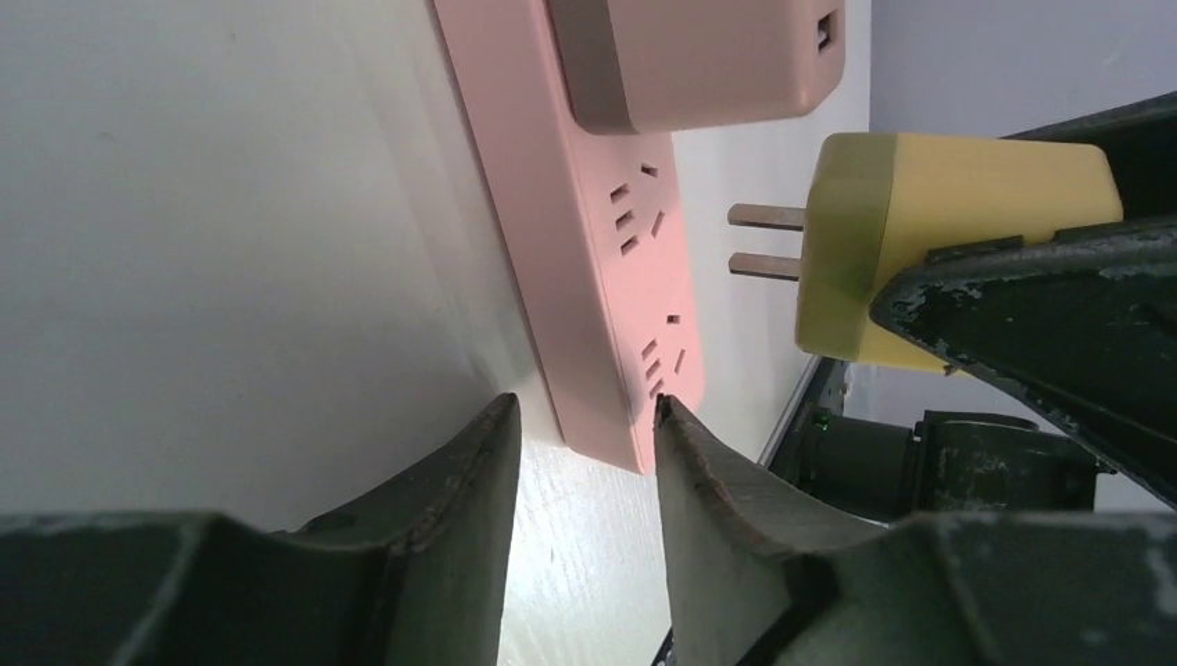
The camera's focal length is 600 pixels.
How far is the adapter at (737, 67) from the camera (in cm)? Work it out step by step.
Physical size ≈ 5.0 cm
Endpoints: (562, 67), (843, 67)
Size in pixels = 843 - 562 = 281 px
Depth = focal length × physical size / size in pixels = 600 × 5.0 / 281 = 10.7 cm
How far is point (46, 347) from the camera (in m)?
0.08
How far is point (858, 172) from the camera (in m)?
0.10
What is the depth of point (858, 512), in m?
0.36
